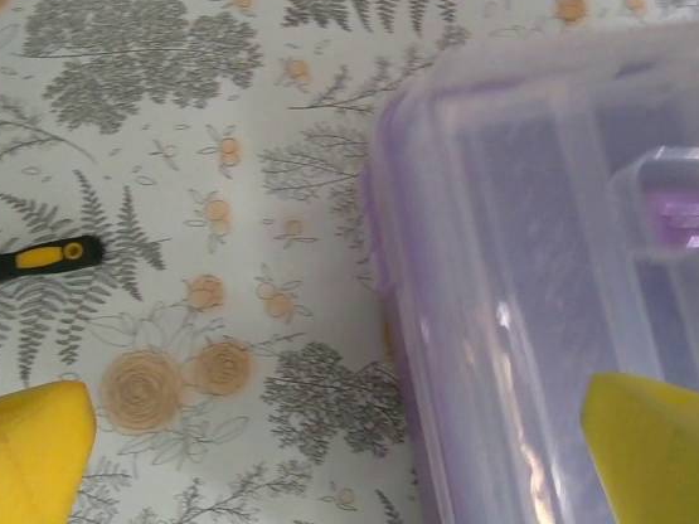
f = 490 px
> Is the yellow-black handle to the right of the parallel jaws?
Nope.
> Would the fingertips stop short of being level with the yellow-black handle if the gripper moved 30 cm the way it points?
Nope.
